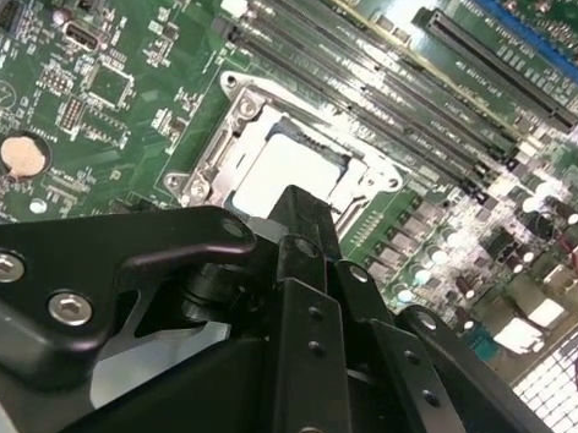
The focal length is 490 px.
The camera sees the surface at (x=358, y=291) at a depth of 4.6 inches.
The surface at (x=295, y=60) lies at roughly 8.6 inches from the camera.
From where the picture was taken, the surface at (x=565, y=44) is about 7.9 inches away.
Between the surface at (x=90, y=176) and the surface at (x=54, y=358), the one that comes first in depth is the surface at (x=54, y=358).
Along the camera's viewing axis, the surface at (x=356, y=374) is 3.6 inches out.
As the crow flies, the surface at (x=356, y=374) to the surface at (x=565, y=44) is 6.9 inches.
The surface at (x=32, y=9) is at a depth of 8.0 inches.
